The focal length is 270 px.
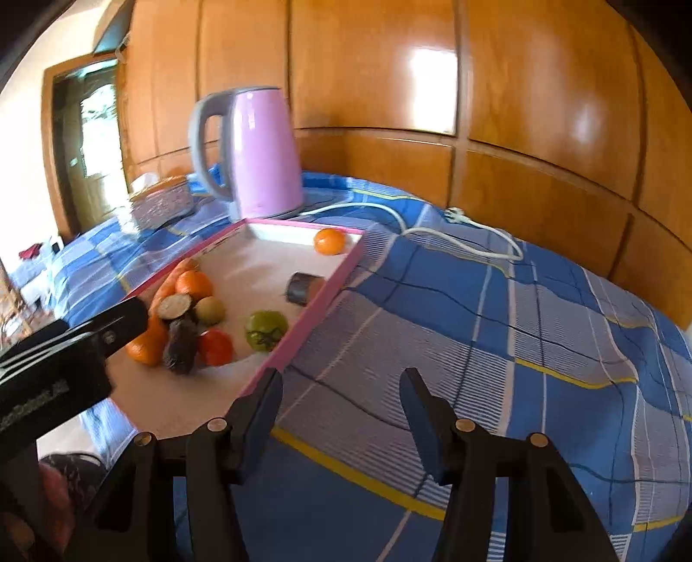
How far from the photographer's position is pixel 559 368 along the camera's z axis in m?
0.18

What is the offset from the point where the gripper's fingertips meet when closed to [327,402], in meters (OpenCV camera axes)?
(-0.009, 0.030, 0.037)

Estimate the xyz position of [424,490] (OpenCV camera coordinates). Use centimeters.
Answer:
(4.7, 10.5, 11.6)

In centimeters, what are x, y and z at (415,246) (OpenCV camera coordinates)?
(9.7, -7.1, 32.8)

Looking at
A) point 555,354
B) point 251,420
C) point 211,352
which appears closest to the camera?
point 251,420

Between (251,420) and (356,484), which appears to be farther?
(356,484)

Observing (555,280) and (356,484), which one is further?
(555,280)

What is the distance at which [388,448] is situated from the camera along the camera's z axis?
140 millimetres

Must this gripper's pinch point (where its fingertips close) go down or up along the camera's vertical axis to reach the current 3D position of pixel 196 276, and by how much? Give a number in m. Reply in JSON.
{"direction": "up", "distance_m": 0.060}

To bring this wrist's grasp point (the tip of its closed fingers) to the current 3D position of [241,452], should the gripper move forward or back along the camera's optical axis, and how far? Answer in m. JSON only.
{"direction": "back", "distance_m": 0.065}

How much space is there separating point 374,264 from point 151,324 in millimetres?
248

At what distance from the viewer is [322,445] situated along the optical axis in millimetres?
141

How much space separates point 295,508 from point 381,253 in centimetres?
29.0

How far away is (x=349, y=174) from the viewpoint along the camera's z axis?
20.73 inches

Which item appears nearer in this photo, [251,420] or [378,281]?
[251,420]

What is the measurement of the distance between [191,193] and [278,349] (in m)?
0.55

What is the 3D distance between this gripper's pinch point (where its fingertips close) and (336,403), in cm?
4.8

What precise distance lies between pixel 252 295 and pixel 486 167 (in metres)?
0.44

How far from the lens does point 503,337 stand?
0.22 metres

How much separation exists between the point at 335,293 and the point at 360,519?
0.20 metres

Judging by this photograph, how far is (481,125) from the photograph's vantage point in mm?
343

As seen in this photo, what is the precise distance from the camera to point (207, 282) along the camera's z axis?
233 mm

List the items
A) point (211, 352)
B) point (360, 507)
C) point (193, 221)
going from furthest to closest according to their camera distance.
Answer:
point (193, 221)
point (211, 352)
point (360, 507)

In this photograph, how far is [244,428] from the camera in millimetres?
73

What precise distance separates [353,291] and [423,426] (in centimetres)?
19.6

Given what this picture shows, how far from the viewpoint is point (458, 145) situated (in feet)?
1.28

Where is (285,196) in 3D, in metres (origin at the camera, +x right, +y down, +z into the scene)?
(-0.091, -0.175, 0.411)
